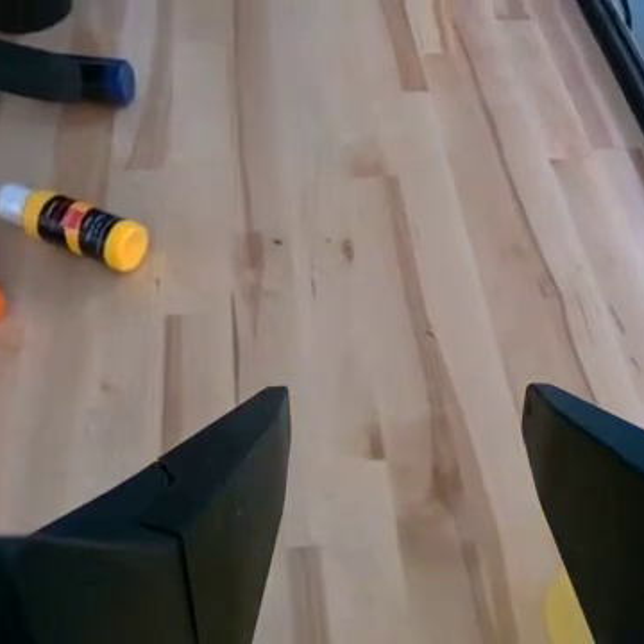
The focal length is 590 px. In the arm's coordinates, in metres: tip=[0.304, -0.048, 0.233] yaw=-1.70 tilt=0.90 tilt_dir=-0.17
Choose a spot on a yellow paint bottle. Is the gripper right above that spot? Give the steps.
Yellow paint bottle: at (59, 220)
Spot straight below the gripper: (365, 583)
Gap right in the image ≈ -0.202 m
Gap up in the image ≈ 0.210 m
Image right, in the arm's axes = (cos(yaw), sin(yaw)) = (cos(-1.70), sin(-1.70)) = (-0.129, -0.992)
Image up, in the arm's axes = (-sin(yaw), cos(yaw)) = (0.992, -0.129)
Move = gap right × image right + gap up × image up = -0.202 × (-0.129, -0.992) + 0.210 × (0.992, -0.129) = (0.234, 0.173) m
Goal = tip + move = (0.304, -0.048) + (0.234, 0.173) = (0.538, 0.125) m
Distance to move = √(0.234² + 0.173²) = 0.291 m
Lined up (within 0.02 m)? 0.291 ≥ 0.02, so no
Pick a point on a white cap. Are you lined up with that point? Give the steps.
White cap: at (13, 194)
Spot straight below the gripper: (365, 583)
Gap right in the image ≈ -0.240 m
Gap up in the image ≈ 0.233 m
Image right, in the arm's axes = (cos(yaw), sin(yaw)) = (cos(-1.70), sin(-1.70)) = (-0.129, -0.992)
Image up, in the arm's axes = (-sin(yaw), cos(yaw)) = (0.992, -0.129)
Move = gap right × image right + gap up × image up = -0.240 × (-0.129, -0.992) + 0.233 × (0.992, -0.129) = (0.262, 0.208) m
Goal = tip + move = (0.304, -0.048) + (0.262, 0.208) = (0.566, 0.160) m
Distance to move = √(0.262² + 0.208²) = 0.335 m
Lined up (within 0.02 m)? 0.335 ≥ 0.02, so no
